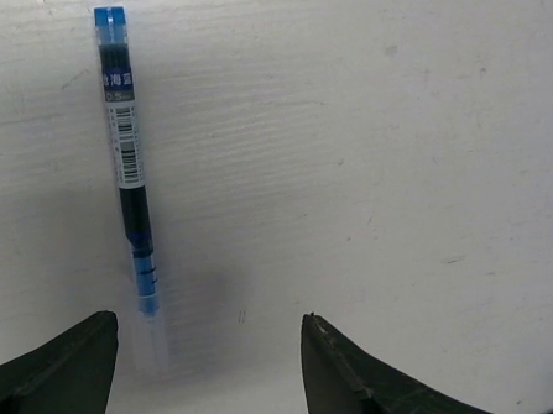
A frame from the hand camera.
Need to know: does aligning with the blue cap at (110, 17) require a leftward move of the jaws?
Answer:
Yes
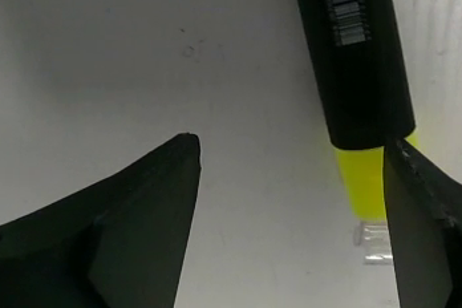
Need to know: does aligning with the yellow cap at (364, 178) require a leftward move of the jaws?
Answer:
No
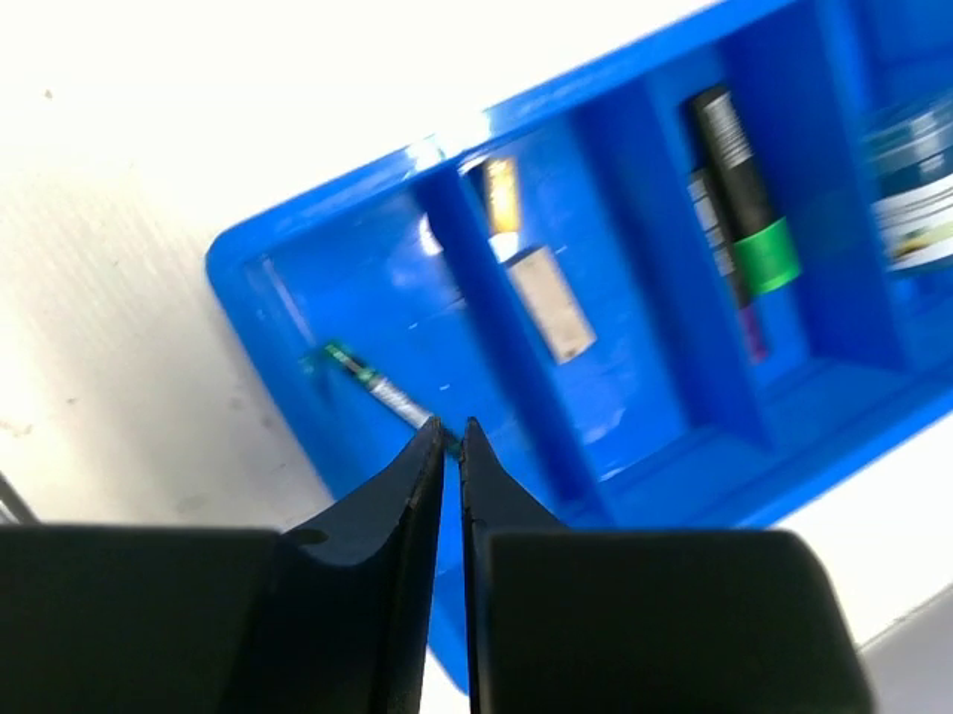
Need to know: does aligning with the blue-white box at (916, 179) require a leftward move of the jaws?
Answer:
No
